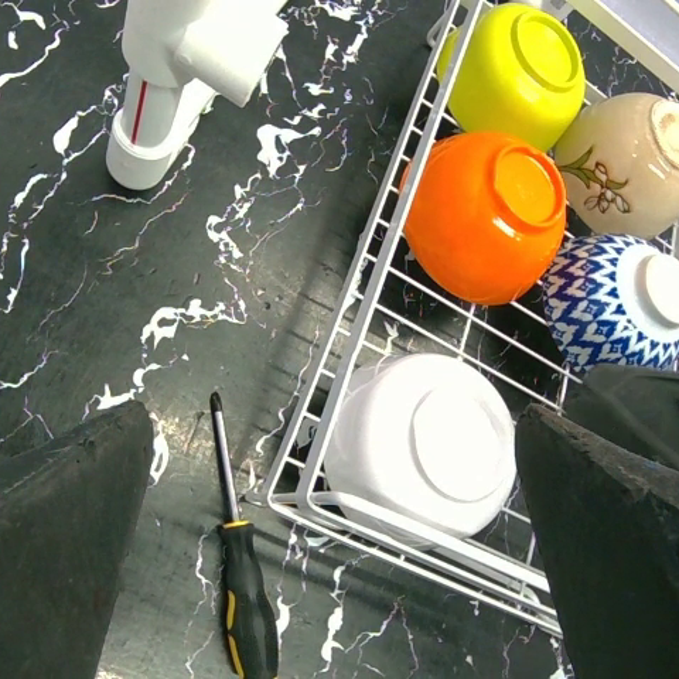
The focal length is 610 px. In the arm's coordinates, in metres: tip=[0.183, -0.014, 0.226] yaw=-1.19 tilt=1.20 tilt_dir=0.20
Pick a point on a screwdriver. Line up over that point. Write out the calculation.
Screwdriver: at (249, 623)
Where the gripper would land: (171, 476)
Offset right in the image: about 0.040 m
Offset up in the image: about -0.074 m
Image right, in the arm's axes = (cos(yaw), sin(yaw)) = (cos(-1.19), sin(-1.19)) = (0.372, -0.928)
Image up, in the arm's axes = (-sin(yaw), cos(yaw)) = (0.928, 0.372)
Move = offset right * image right + offset up * image up = 0.040 * (0.372, -0.928) + (-0.074) * (0.928, 0.372) = (-0.054, -0.065) m
Goal = tip + move = (0.183, -0.014) + (-0.054, -0.065) = (0.129, -0.079) m
Distance to move = sqrt((-0.054)^2 + (-0.065)^2) = 0.085 m
Lined up already (within 0.02 m)? 0.085 >= 0.02, so no
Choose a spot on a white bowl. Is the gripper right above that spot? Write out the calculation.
White bowl: at (420, 451)
Where the gripper would land: (171, 476)
Offset right in the image: about 0.097 m
Offset up in the image: about 0.008 m
Image right, in the arm's axes = (cos(yaw), sin(yaw)) = (cos(-1.19), sin(-1.19)) = (0.372, -0.928)
Image up, in the arm's axes = (-sin(yaw), cos(yaw)) = (0.928, 0.372)
Move = offset right * image right + offset up * image up = 0.097 * (0.372, -0.928) + 0.008 * (0.928, 0.372) = (0.044, -0.087) m
Goal = tip + move = (0.183, -0.014) + (0.044, -0.087) = (0.227, -0.101) m
Distance to move = sqrt(0.044^2 + (-0.087)^2) = 0.097 m
Lined up (within 0.02 m)? 0.097 >= 0.02, so no
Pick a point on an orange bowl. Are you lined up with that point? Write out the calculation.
Orange bowl: at (483, 229)
Where the gripper would land: (171, 476)
Offset right in the image: about 0.149 m
Offset up in the image: about 0.138 m
Image right, in the arm's axes = (cos(yaw), sin(yaw)) = (cos(-1.19), sin(-1.19)) = (0.372, -0.928)
Image up, in the arm's axes = (-sin(yaw), cos(yaw)) = (0.928, 0.372)
Move = offset right * image right + offset up * image up = 0.149 * (0.372, -0.928) + 0.138 * (0.928, 0.372) = (0.183, -0.087) m
Goal = tip + move = (0.183, -0.014) + (0.183, -0.087) = (0.366, -0.101) m
Distance to move = sqrt(0.183^2 + (-0.087)^2) = 0.203 m
Lined up (within 0.02 m)? 0.203 >= 0.02, so no
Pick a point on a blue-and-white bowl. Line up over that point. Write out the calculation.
Blue-and-white bowl: at (620, 293)
Where the gripper would land: (171, 476)
Offset right in the image: about 0.256 m
Offset up in the image: about 0.116 m
Image right, in the arm's axes = (cos(yaw), sin(yaw)) = (cos(-1.19), sin(-1.19)) = (0.372, -0.928)
Image up, in the arm's axes = (-sin(yaw), cos(yaw)) = (0.928, 0.372)
Move = offset right * image right + offset up * image up = 0.256 * (0.372, -0.928) + 0.116 * (0.928, 0.372) = (0.203, -0.194) m
Goal = tip + move = (0.183, -0.014) + (0.203, -0.194) = (0.386, -0.208) m
Distance to move = sqrt(0.203^2 + (-0.194)^2) = 0.281 m
Lined up already (within 0.02 m)? 0.281 >= 0.02, so no
